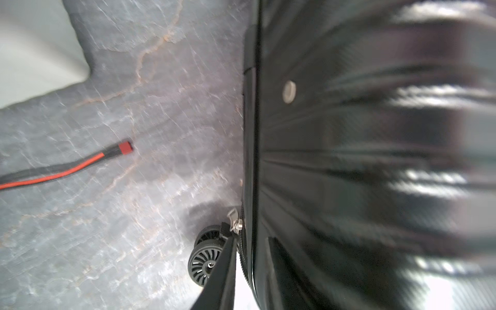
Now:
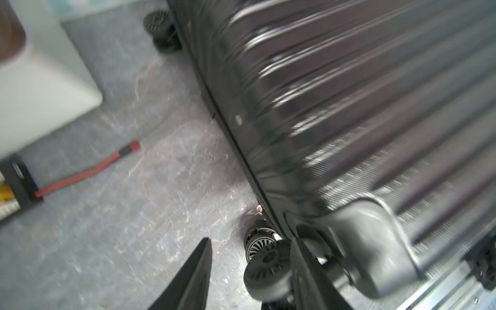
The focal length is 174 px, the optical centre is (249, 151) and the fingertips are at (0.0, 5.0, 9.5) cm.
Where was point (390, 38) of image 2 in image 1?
out of view
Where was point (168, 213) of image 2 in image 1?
[157, 240]
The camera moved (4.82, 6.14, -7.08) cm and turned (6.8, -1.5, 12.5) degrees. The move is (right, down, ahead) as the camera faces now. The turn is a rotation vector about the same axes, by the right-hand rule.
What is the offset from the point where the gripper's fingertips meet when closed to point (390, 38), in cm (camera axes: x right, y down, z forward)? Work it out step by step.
In image 1: out of view, so can't triangulate
Depth ≈ 13.0 cm
Right of the camera ≈ 10.6 cm
Down from the camera ≈ -7.9 cm
From the fingertips = (right, down, depth) − fingertips = (10.6, -7.9, 13.0) − (0.0, 5.0, 9.5) = (10.6, -12.9, 3.5) cm
Between the fingers? no
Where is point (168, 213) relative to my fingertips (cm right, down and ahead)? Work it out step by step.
In image 1: (157, 240)
Lens distortion: small
With the camera's turn undone = (157, 240) rotated by (-6.8, 1.5, -12.5) degrees = (181, 286)
Parallax in y = 286 − 213 = 73 px
Pixels from centre = 286 − 151 = 135 px
Depth = (focal length × move down − pixels from centre × move ahead) ÷ parallax = (174 × 6.14 − 135 × (-7.08)) ÷ 73 = (1068.36 − (-955.8)) ÷ 73 = 2024.16 ÷ 73 = 27.7 cm
Right of the camera ≈ -13.1 cm
Down from the camera ≈ 9.3 cm
From the fingertips = (right, down, depth) − fingertips = (-13.1, 9.3, 27.7) − (0.0, 5.0, 9.5) = (-13.1, 4.3, 18.2) cm
Between the fingers? no
